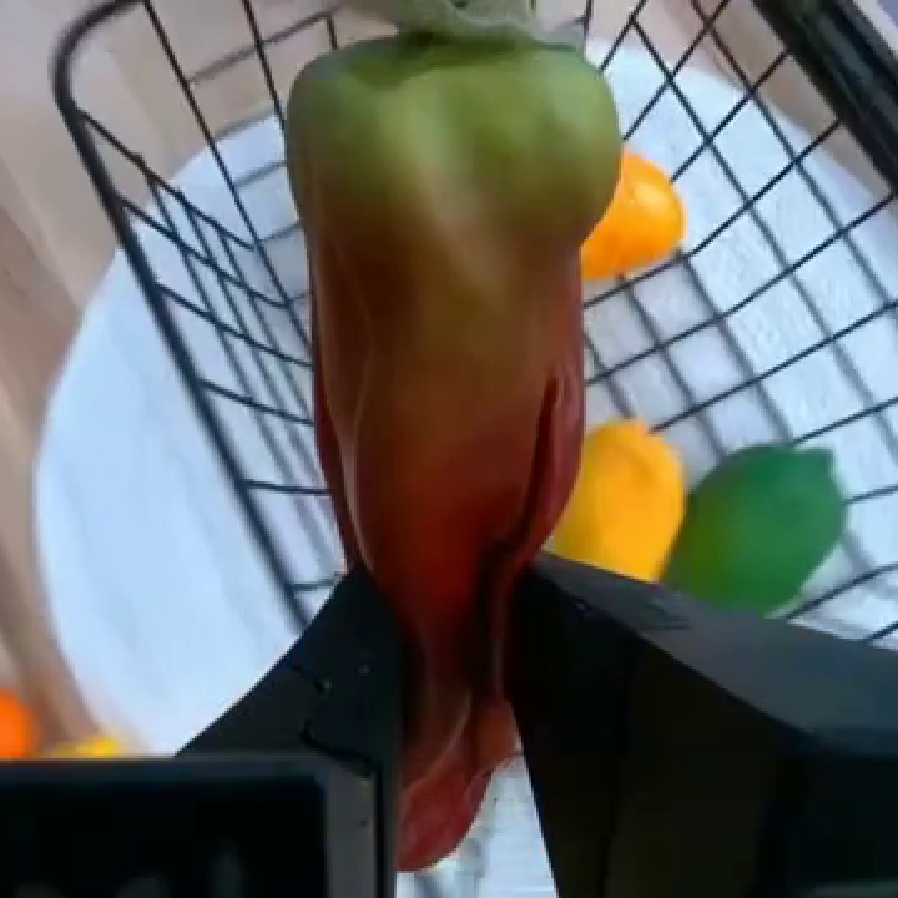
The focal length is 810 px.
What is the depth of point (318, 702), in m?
0.065
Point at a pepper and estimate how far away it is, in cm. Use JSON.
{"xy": [457, 325], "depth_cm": 8.2}
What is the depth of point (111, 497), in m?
0.330
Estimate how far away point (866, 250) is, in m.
0.332
